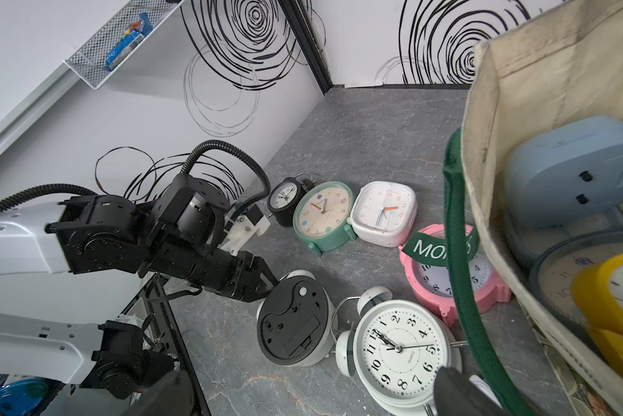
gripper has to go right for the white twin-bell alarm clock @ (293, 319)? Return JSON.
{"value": false}
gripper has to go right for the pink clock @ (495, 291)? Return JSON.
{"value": true}
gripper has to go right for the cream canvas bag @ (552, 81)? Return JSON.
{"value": true}
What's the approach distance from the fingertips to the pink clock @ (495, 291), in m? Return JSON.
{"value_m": 0.169}
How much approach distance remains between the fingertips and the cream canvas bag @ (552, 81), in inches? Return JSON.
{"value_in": 6.6}
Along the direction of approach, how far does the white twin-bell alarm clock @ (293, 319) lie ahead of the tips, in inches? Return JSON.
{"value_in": 8.2}
